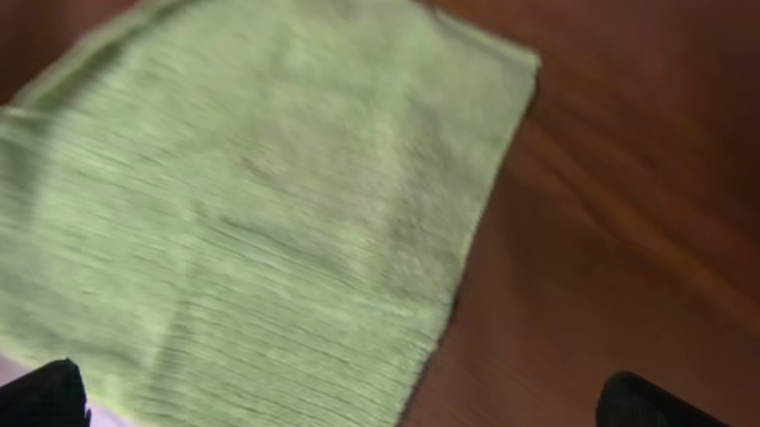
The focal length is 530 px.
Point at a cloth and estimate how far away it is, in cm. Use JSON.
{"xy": [199, 232], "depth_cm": 31.7}
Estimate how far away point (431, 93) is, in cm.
31.8
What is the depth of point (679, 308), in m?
0.301
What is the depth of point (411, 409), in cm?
30.4
